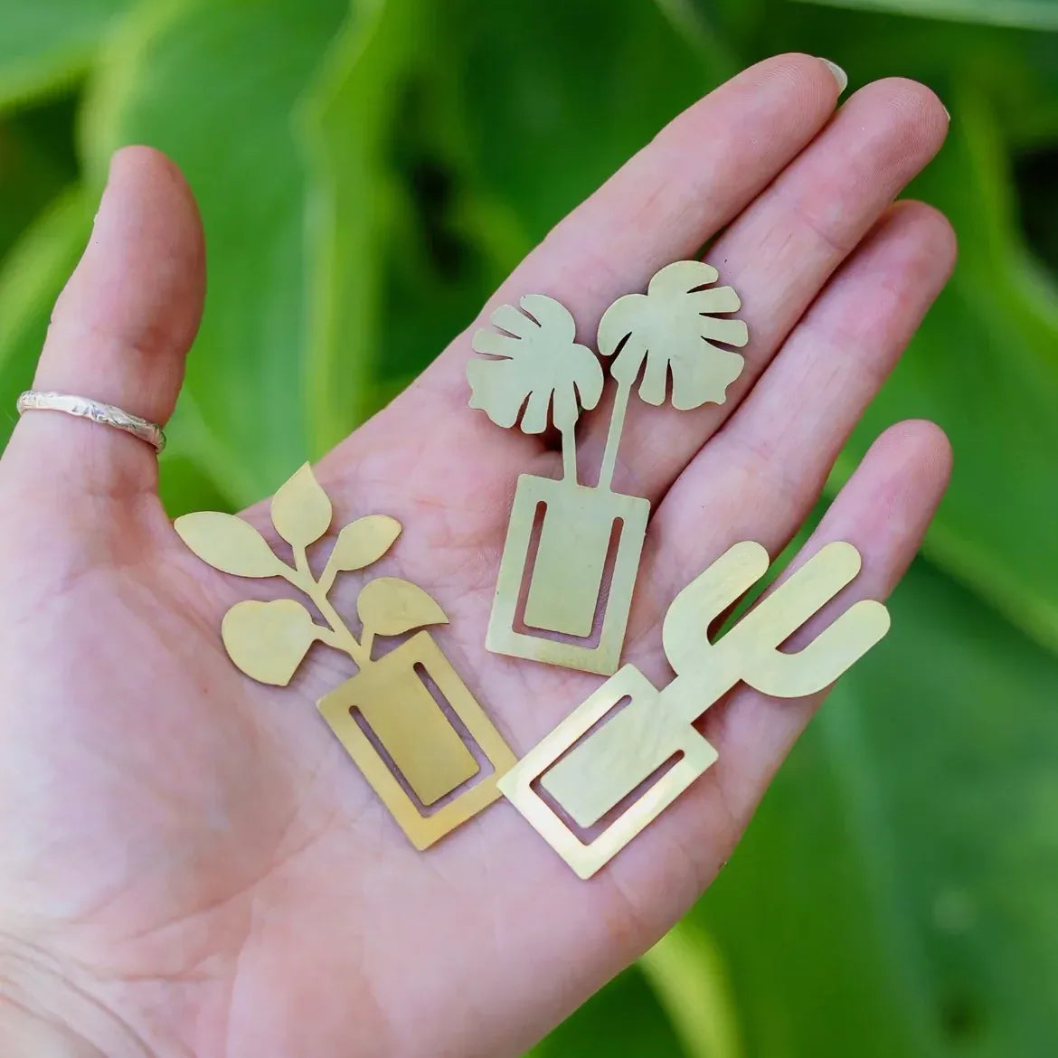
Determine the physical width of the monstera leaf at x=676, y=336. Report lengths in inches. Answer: 0.9
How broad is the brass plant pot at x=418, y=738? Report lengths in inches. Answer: 0.8
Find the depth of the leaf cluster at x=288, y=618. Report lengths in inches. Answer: 9.1
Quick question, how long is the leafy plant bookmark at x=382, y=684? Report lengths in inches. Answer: 2.3
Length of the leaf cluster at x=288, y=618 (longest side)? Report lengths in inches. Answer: 1.6
